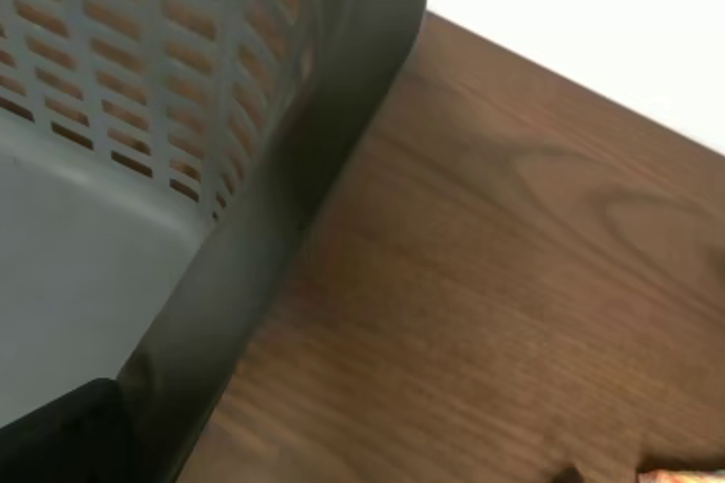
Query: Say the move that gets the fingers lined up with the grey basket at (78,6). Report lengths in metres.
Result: left 0.142 and up 0.028
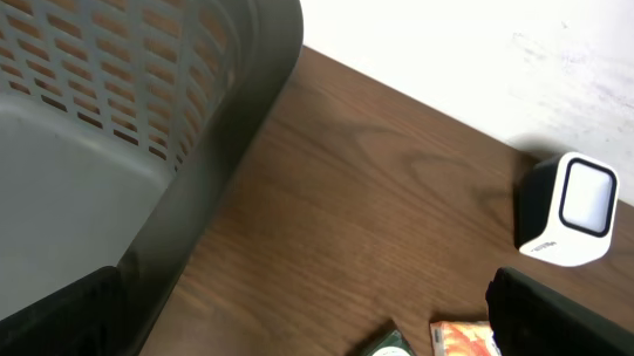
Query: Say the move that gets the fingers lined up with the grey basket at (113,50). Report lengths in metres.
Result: left 0.128 and up 0.023
